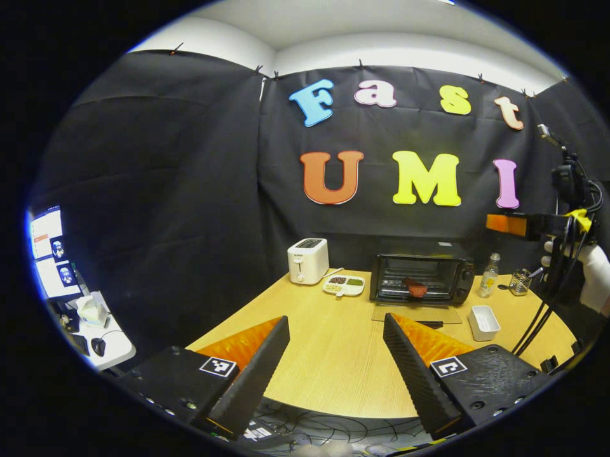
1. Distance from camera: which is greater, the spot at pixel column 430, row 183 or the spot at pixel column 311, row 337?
spot at pixel column 430, row 183
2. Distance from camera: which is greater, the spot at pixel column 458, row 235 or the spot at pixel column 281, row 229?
spot at pixel column 281, row 229
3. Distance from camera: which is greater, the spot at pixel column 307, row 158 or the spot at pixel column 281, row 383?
spot at pixel column 307, row 158
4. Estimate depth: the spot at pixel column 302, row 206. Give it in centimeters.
103.1
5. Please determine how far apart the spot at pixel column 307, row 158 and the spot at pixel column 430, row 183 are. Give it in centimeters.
63.0
